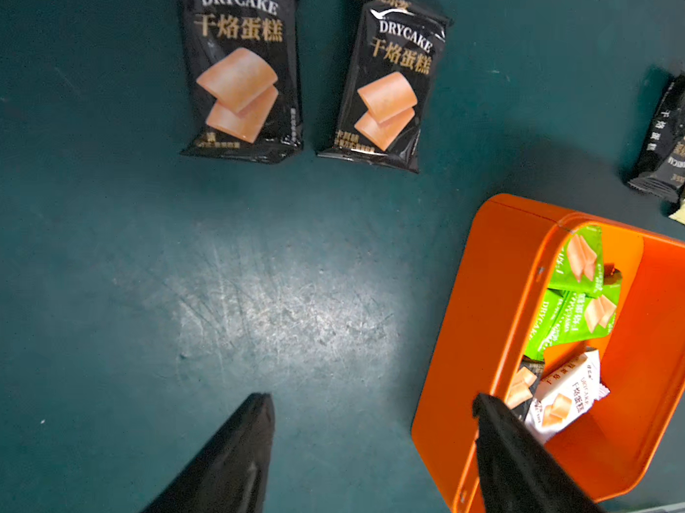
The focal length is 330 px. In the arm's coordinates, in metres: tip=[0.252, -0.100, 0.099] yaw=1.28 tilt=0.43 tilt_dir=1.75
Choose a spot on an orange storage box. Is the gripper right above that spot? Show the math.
Orange storage box: pixel (677, 278)
Spot straight below the gripper: (311, 287)
Gap right in the picture ≈ 0.269 m
Gap up in the picture ≈ -0.027 m (measured in the arm's xy plane; from this camera angle, the point appears above the landing spot)
Picture right, in the arm's axes = (cos(yaw), sin(yaw)) = (cos(1.28), sin(1.28)) = (0.287, 0.958)
Picture up, in the arm's axes = (-sin(yaw), cos(yaw)) = (-0.958, 0.287)
Move = gap right × picture right + gap up × picture up = 0.269 × (0.287, 0.958) + (-0.027) × (-0.958, 0.287) = (0.103, 0.250) m
Goal = tip + move = (0.252, -0.100) + (0.103, 0.250) = (0.355, 0.150) m
Length of the move = √(0.103² + 0.250²) = 0.270 m
Lined up (within 0.02 m)? 0.270 ≥ 0.02, so no
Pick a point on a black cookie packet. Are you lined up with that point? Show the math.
Black cookie packet: pixel (680, 122)
Spot straight below the gripper: (311, 287)
Gap right in the picture ≈ 0.259 m
Gap up in the picture ≈ 0.080 m
Picture right, in the arm's axes = (cos(yaw), sin(yaw)) = (cos(1.28), sin(1.28)) = (0.287, 0.958)
Picture up, in the arm's axes = (-sin(yaw), cos(yaw)) = (-0.958, 0.287)
Move = gap right × picture right + gap up × picture up = 0.259 × (0.287, 0.958) + 0.080 × (-0.958, 0.287) = (-0.002, 0.271) m
Goal = tip + move = (0.252, -0.100) + (-0.002, 0.271) = (0.250, 0.171) m
Length of the move = √((-0.002)² + 0.271²) = 0.271 m
Lined up (within 0.02 m)? 0.271 ≥ 0.02, so no
